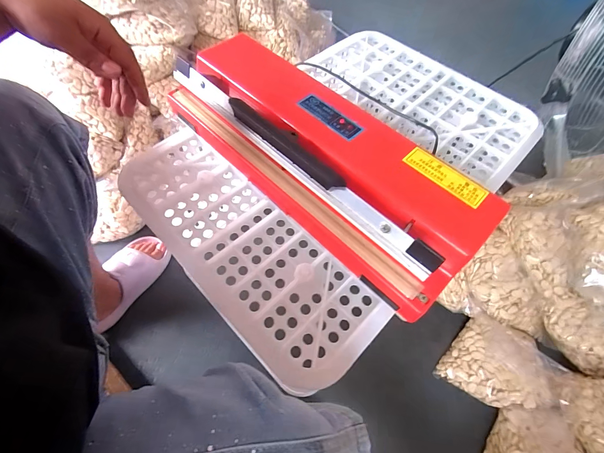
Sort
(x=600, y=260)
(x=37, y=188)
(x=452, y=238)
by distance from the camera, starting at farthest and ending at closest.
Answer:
1. (x=600, y=260)
2. (x=37, y=188)
3. (x=452, y=238)

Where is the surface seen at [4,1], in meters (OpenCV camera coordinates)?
(-0.244, -0.185, 0.244)

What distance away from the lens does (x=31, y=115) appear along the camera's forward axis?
359 millimetres

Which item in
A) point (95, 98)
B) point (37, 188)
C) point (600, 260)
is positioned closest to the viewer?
point (37, 188)

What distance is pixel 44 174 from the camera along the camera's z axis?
0.361m

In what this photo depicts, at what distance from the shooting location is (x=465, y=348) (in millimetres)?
593

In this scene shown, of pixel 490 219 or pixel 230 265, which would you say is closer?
pixel 490 219

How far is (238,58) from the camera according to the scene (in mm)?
418

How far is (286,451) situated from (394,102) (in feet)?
1.779

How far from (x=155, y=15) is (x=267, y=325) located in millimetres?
814

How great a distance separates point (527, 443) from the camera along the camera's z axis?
1.638 feet

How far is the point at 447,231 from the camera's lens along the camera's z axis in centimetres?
28.5

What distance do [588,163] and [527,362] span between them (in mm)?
624

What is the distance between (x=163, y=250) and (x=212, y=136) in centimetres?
40.1

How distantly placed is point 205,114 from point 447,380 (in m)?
0.649

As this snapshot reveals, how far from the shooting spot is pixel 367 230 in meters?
0.287

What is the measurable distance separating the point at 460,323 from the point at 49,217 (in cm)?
75.3

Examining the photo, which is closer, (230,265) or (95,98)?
(230,265)

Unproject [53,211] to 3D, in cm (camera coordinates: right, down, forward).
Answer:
(-31.0, -1.9, 37.0)

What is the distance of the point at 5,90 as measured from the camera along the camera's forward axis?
1.166 feet

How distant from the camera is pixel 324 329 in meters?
0.333

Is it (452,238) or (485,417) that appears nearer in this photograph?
(452,238)

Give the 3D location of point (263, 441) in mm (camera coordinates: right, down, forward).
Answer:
(-23, 128, 177)
